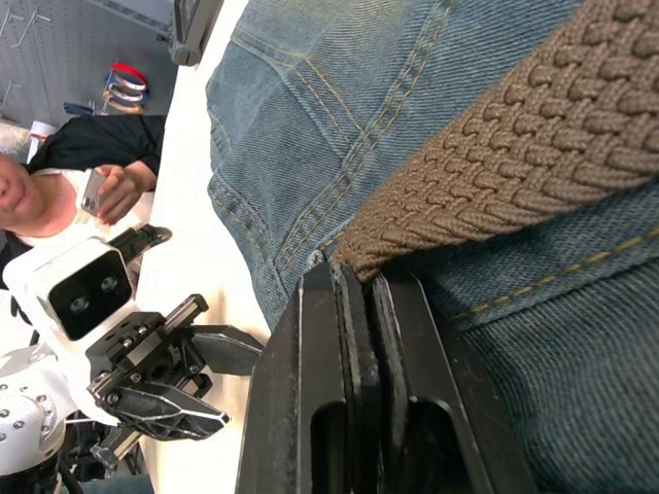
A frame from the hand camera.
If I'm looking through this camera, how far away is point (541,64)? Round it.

7 centimeters, roughly.

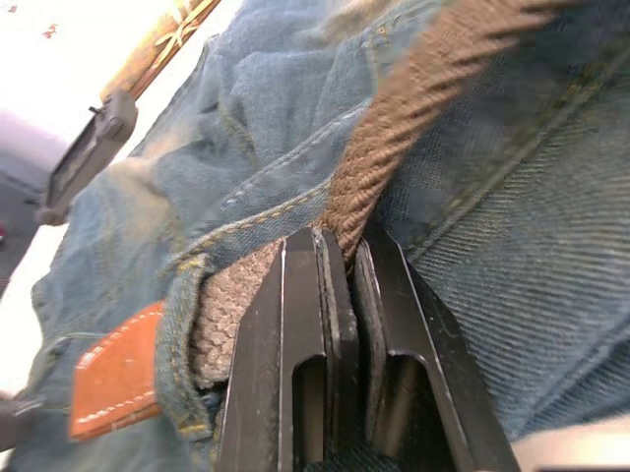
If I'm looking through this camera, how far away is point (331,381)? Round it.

6 centimeters, roughly.

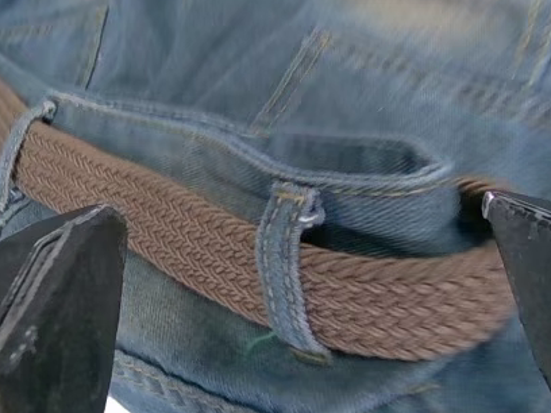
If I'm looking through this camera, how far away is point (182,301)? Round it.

15 centimeters, roughly.

